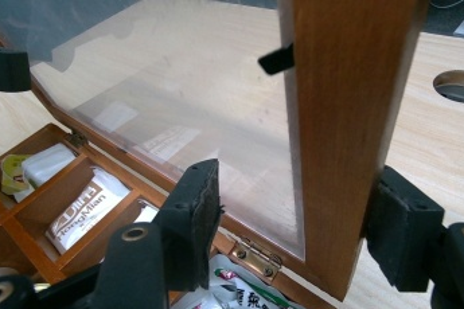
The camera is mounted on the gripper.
Question: What's the distance to the lid from the camera position? Spell it out.
Answer: Four inches.

Question: Estimate the physical length of the hinge at x=253, y=258 from the picture. Spell it out.
Answer: One inch.

